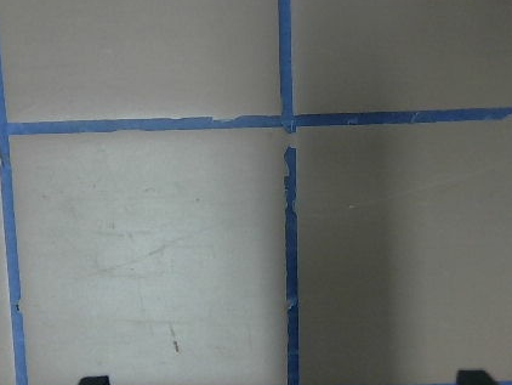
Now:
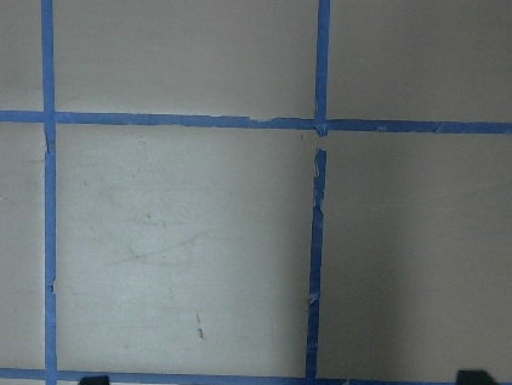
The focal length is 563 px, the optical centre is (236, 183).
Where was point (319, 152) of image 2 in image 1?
[288, 150]
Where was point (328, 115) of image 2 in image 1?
[295, 111]
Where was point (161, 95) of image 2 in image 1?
[118, 99]
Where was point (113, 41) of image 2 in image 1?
[63, 45]
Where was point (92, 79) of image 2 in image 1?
[44, 86]
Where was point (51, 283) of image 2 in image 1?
[16, 302]
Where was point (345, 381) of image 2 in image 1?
out of view
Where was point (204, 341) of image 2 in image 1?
[180, 355]
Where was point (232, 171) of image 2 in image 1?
[197, 175]
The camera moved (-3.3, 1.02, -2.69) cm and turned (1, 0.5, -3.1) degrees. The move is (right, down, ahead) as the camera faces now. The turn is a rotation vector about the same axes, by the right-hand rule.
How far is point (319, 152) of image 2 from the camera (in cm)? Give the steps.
Same point in image 1: (288, 150)
Lens distortion: small
With the camera's turn undone = (288, 150) rotated by (-1, -0.5, 3.1) degrees = (284, 163)
Disparity in x = 284 - 319 = -35 px
Pixels from centre = 284 - 236 = 48 px
Depth = (focal length * move right - pixels from centre * move ahead) / disparity = (563 * (-3.3) - 48 * (-2.69)) / (-35) = (-1857.9 - (-129.12)) / (-35) = -1728.78 / (-35) = 49.4 cm
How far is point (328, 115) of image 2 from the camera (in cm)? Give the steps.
Same point in image 1: (295, 111)
Lens distortion: small
With the camera's turn undone = (295, 111) rotated by (-1, -0.5, 3.1) degrees = (293, 124)
Disparity in x = 293 - 328 = -35 px
Pixels from centre = 293 - 236 = 57 px
Depth = (focal length * move right - pixels from centre * move ahead) / disparity = (563 * (-3.3) - 57 * (-2.69)) / (-35) = (-1857.9 - (-153.33)) / (-35) = -1704.57 / (-35) = 48.7 cm
